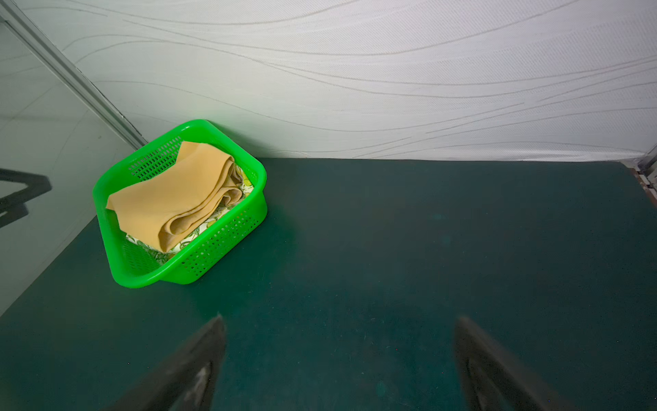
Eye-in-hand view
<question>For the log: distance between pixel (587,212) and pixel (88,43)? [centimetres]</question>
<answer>96.6 centimetres</answer>
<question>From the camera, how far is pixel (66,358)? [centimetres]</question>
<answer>37.5 centimetres</answer>
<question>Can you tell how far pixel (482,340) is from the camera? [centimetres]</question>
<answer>7.3 centimetres</answer>
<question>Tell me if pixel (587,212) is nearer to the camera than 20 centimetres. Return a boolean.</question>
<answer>False</answer>
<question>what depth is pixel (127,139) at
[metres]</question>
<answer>0.646 metres</answer>
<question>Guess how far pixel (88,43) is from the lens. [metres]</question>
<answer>0.470 metres</answer>
